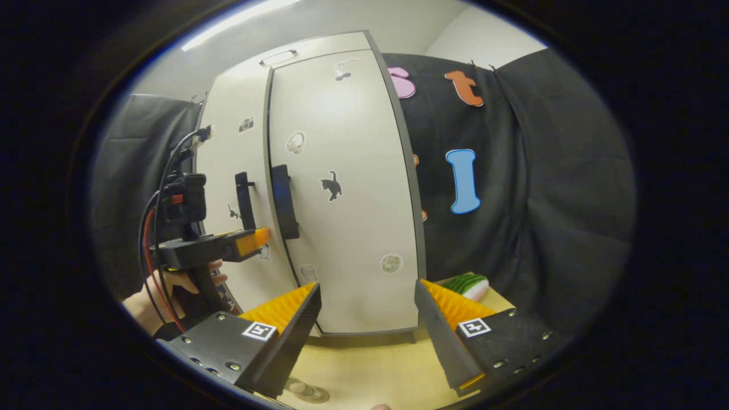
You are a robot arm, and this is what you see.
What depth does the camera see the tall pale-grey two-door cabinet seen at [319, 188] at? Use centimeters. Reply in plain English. The estimated depth of the tall pale-grey two-door cabinet seen at [319, 188] from the camera is 31.1 centimeters.
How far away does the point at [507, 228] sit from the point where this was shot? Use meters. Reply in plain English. The range from the camera to the point at [507, 228] is 0.717 meters.
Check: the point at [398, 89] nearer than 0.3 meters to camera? nope
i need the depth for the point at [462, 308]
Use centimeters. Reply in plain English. The depth of the point at [462, 308] is 8.8 centimeters.
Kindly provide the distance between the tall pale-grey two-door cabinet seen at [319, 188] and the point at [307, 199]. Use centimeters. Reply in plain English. Between the tall pale-grey two-door cabinet seen at [319, 188] and the point at [307, 199], the distance is 3.1 centimeters.
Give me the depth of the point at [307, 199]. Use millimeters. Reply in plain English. The point at [307, 199] sits 313 millimeters from the camera.
